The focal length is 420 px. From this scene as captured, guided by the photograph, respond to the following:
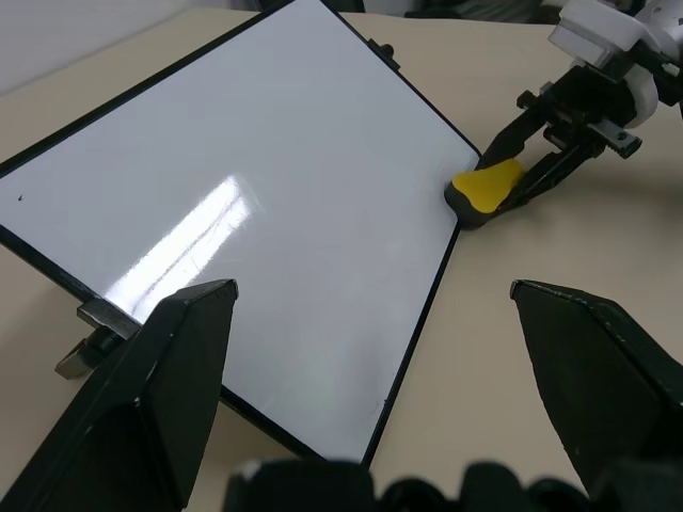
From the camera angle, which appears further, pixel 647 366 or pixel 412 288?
pixel 412 288

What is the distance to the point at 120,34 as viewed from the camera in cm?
60.2

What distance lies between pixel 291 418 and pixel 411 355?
7.9cm

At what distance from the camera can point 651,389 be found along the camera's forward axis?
0.197ft

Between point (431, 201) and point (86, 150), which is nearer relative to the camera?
point (86, 150)

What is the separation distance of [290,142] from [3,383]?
8.29 inches

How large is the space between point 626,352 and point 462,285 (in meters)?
0.205

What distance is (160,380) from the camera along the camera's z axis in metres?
0.061

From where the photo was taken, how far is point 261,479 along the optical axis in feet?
0.158

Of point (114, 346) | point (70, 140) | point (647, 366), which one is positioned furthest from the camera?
point (70, 140)

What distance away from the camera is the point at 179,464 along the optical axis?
66mm

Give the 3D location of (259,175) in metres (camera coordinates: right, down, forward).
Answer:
(-0.044, -0.044, 0.223)

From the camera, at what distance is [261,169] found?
226 mm

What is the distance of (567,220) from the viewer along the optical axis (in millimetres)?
303

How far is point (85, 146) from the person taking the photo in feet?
0.579

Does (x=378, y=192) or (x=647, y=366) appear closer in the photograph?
(x=647, y=366)

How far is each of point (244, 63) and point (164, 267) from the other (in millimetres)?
142

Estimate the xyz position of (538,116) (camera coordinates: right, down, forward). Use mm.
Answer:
(143, -103, 301)

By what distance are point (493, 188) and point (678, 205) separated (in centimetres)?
14.3

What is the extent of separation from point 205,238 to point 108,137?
61 millimetres

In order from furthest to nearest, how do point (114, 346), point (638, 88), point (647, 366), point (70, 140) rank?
1. point (638, 88)
2. point (70, 140)
3. point (114, 346)
4. point (647, 366)

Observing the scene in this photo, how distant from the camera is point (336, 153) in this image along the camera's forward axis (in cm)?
26.3

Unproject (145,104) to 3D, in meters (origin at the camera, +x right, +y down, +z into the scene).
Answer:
(-0.095, -0.075, 0.201)
